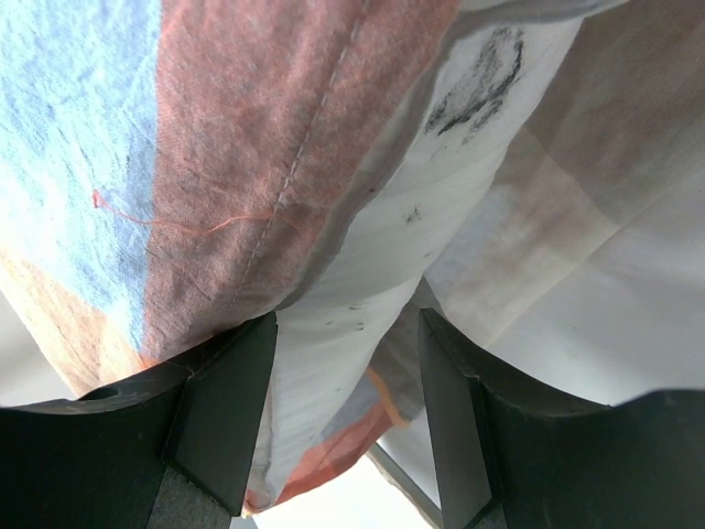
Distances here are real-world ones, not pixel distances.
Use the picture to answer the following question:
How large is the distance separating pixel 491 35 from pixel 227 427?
0.326 ft

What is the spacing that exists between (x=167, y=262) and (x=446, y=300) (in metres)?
0.162

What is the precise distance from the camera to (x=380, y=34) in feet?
0.257

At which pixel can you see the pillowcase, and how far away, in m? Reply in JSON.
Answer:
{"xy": [220, 132], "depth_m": 0.100}

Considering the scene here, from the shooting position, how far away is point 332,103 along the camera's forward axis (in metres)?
0.086

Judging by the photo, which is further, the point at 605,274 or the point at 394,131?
the point at 605,274

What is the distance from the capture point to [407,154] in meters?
0.095

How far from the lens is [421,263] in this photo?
0.439 feet

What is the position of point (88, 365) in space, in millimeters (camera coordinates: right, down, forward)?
(-101, 38, 158)

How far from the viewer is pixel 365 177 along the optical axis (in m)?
0.094

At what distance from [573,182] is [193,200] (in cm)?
13.5

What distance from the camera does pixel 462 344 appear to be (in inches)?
4.17

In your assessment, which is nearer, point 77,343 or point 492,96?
point 492,96

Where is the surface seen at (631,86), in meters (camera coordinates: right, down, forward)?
(0.087, -0.056, 0.138)

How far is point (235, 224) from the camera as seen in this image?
0.336ft

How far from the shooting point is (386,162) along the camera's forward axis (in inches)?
3.65

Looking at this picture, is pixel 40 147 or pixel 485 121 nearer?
pixel 485 121

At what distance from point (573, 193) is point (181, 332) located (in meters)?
0.145
